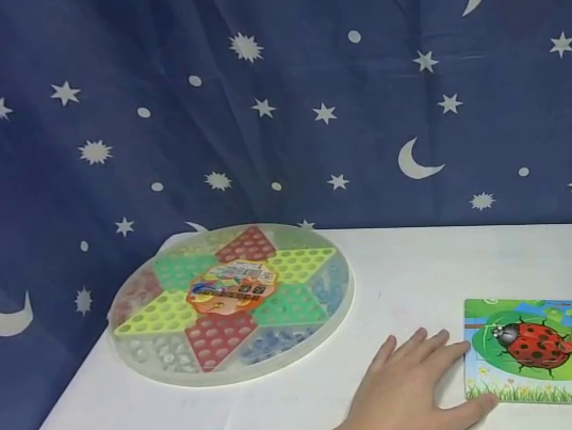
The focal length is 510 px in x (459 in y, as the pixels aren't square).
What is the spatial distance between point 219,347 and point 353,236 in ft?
0.848

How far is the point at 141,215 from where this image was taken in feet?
2.513

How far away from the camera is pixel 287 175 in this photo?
70.5cm

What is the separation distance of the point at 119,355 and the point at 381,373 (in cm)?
29.0

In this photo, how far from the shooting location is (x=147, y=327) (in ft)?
2.000

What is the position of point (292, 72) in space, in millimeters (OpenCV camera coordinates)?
(11, -175, 608)

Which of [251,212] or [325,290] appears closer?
[325,290]

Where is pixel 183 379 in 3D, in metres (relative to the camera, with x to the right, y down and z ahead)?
(-0.101, 0.186, 0.542)

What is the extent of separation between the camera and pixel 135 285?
691 mm

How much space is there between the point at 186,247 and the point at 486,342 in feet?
1.409

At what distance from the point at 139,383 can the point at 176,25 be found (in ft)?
1.344

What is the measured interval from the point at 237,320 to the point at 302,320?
7.3 centimetres

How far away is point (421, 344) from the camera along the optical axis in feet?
1.607

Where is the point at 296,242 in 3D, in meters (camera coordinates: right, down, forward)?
(0.015, 0.042, 0.698)

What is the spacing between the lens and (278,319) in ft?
1.906

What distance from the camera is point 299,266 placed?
2.144 feet

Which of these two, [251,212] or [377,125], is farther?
[251,212]

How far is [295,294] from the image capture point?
615 millimetres

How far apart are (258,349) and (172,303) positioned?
138 mm

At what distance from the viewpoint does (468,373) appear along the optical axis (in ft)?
1.554
